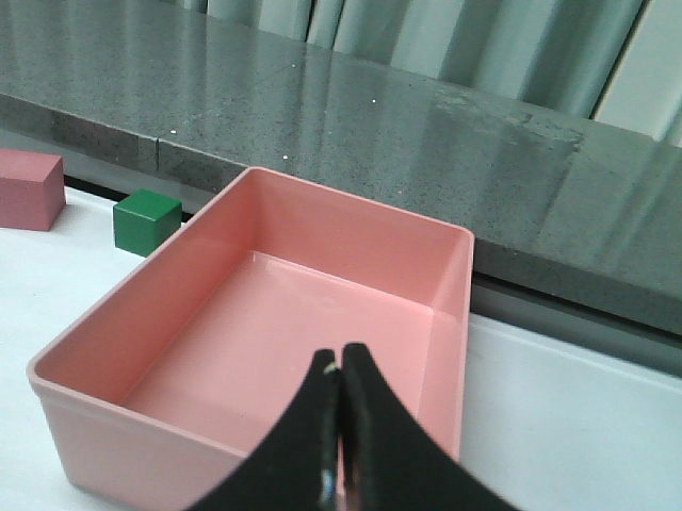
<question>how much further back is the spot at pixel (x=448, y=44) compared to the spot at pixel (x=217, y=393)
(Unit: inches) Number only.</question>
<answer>25.5</answer>
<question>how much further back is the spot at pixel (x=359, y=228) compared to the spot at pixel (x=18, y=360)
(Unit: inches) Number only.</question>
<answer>4.8</answer>
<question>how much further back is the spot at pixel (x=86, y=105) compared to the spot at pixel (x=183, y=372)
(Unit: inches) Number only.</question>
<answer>7.3</answer>
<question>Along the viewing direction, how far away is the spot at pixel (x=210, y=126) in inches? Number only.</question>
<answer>24.6</answer>
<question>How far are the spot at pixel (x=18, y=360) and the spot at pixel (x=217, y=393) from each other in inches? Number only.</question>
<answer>6.2</answer>
